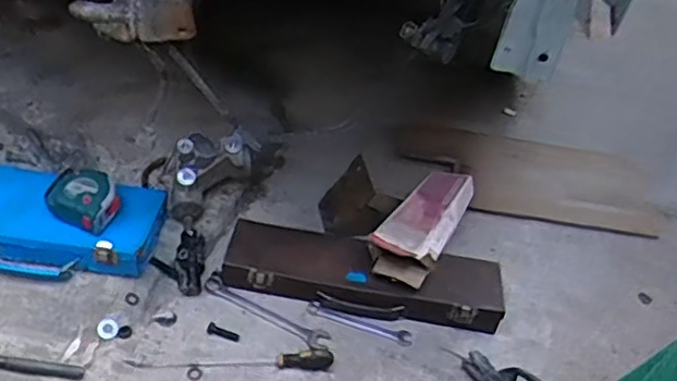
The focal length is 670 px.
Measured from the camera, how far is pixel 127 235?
0.968 m

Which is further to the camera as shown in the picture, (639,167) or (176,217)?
(639,167)

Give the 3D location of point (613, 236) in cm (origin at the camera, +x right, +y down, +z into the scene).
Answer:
(53.4, 9.0, 130.9)

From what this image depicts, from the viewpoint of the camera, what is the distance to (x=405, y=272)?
3.294 ft

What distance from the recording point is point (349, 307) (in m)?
1.010

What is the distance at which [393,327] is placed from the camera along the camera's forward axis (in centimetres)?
100.6

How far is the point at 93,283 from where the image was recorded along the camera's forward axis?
95.3 centimetres

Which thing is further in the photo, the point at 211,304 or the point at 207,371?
the point at 211,304

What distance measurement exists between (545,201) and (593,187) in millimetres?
159

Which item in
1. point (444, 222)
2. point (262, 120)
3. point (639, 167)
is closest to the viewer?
point (444, 222)

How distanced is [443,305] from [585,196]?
1.789 feet

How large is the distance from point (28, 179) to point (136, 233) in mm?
236

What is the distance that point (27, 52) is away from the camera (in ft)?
4.933

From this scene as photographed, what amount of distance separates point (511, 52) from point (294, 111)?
2.416 ft

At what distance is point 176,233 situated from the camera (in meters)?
1.083

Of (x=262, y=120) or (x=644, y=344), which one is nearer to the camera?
(x=644, y=344)

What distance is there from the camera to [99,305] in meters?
0.939

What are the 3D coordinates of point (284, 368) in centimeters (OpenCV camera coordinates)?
(-7.4, 24.3, 92.1)

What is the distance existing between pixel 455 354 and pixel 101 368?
49.1 cm

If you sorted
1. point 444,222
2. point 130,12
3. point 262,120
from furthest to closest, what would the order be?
point 262,120 → point 444,222 → point 130,12

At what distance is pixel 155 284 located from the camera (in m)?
0.993

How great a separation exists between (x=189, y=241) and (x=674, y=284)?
0.853 meters

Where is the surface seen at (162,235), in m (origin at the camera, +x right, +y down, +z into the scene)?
(-0.274, 0.070, 1.050)
